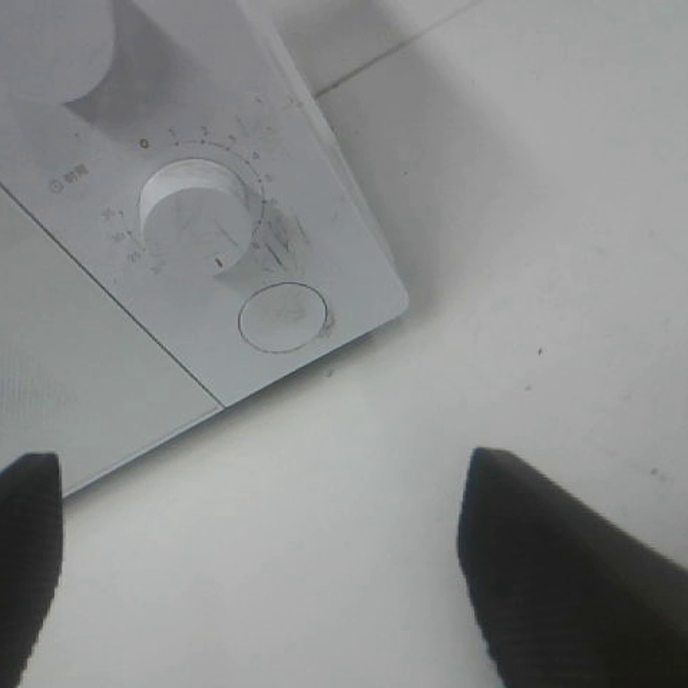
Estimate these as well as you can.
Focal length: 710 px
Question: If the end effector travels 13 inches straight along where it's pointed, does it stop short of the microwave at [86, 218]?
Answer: no

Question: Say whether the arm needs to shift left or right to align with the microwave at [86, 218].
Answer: left

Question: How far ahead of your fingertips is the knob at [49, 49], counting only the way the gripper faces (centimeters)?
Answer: 10.4 centimeters

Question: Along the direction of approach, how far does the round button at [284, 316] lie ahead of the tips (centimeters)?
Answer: 16.2 centimeters

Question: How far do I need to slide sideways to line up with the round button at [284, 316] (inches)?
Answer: right: 0.5 inches

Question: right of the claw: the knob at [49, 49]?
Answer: no

